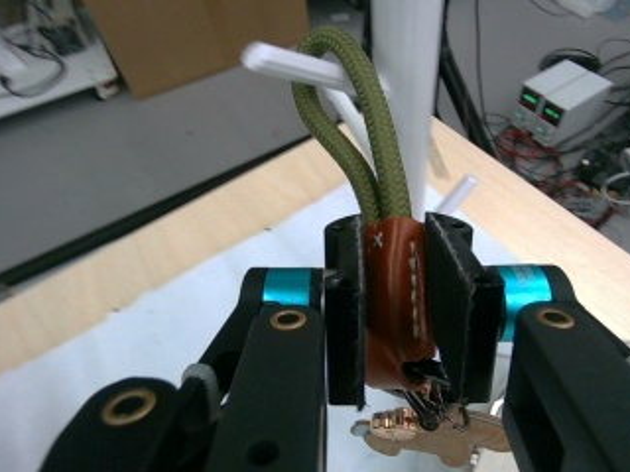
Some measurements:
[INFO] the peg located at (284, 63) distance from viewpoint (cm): 9.7
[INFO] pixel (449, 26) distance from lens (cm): 175.1
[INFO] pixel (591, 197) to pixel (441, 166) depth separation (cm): 70.8
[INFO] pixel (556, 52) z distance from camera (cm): 155.8
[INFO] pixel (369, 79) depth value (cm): 10.0
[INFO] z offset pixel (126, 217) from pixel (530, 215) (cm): 91.1
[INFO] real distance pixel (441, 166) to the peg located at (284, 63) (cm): 33.0
